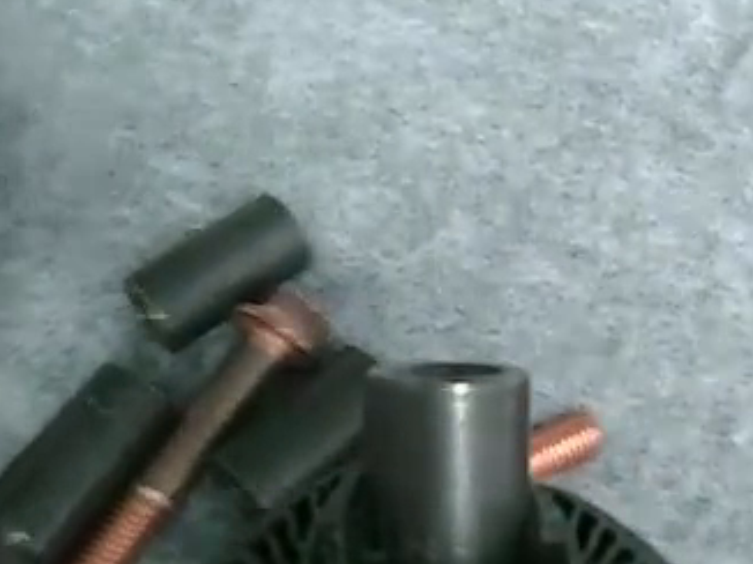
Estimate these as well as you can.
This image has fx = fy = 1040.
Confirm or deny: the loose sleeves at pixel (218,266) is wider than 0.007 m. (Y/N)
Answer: Y
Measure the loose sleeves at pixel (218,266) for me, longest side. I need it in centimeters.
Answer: Measured end to end, the loose sleeves at pixel (218,266) is approximately 3 cm.
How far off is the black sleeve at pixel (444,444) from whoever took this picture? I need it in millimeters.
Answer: The depth of the black sleeve at pixel (444,444) is 112 mm.
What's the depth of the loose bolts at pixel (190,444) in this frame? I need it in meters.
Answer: The range from the camera to the loose bolts at pixel (190,444) is 0.18 m.
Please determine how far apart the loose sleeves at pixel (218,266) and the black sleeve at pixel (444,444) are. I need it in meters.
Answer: A string stretched from the loose sleeves at pixel (218,266) to the black sleeve at pixel (444,444) would measure 0.10 m.
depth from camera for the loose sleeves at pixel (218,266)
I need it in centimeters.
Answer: From the lens, the loose sleeves at pixel (218,266) is about 20 cm away.
